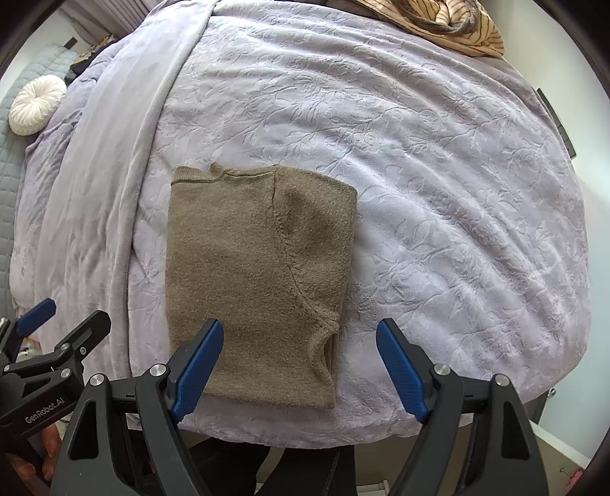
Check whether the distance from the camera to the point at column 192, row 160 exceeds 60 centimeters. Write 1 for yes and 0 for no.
0
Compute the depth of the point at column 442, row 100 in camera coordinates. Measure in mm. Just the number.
243
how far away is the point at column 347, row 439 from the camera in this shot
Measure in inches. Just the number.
8.5
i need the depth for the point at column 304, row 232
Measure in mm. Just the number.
230
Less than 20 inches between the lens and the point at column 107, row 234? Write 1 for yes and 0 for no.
1
